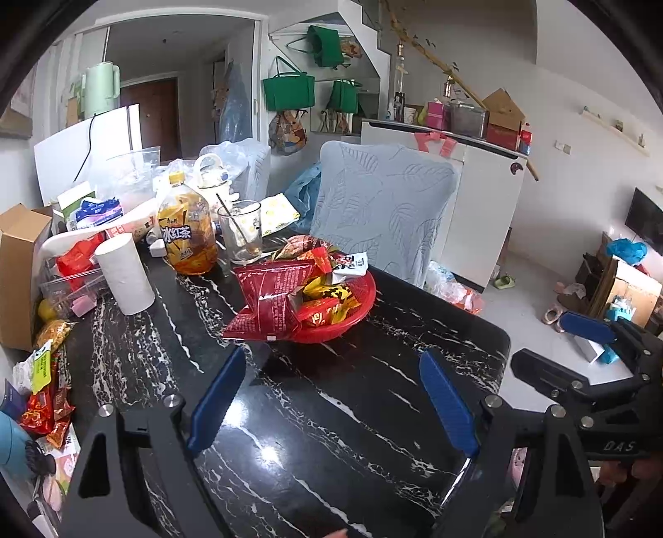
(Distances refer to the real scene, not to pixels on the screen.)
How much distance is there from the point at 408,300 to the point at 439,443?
0.246 m

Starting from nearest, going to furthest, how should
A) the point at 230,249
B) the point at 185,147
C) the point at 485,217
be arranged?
the point at 230,249 < the point at 485,217 < the point at 185,147

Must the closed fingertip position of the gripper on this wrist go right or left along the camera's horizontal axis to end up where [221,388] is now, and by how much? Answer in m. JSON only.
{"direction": "left", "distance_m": 0.042}

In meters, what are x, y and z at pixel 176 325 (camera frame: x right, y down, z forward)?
(-0.244, 0.072, 0.345)

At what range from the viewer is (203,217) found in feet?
1.340

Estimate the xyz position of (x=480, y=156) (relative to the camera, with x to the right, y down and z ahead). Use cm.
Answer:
(89.8, -74.0, 120.1)

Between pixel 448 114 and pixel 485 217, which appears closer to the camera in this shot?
pixel 448 114

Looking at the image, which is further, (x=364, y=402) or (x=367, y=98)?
(x=367, y=98)

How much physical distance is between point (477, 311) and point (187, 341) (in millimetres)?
1599

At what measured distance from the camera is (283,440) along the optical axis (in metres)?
0.225

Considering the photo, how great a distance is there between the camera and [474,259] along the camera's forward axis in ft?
5.084

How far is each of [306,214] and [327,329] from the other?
156.5 cm

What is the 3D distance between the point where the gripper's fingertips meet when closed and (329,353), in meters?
0.204

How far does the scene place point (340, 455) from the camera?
0.213 m

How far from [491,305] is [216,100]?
2.938 meters

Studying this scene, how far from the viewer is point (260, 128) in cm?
177.1

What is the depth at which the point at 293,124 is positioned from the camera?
1.871 meters

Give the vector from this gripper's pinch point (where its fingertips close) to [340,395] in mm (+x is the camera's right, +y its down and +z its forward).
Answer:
(12, 99, 143)

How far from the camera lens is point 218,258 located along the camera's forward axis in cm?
50.5

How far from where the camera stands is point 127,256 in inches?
12.12

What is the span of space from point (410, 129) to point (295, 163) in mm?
1086

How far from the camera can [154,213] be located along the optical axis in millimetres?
534

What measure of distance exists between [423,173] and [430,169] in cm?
2.3

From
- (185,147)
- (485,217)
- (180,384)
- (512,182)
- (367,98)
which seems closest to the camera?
(180,384)

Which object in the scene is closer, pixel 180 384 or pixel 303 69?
pixel 180 384

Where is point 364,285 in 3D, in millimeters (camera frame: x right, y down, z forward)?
(47, 8, 354)

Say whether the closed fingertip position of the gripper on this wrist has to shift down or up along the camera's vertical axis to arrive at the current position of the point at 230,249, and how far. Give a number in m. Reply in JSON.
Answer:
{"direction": "up", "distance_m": 0.094}
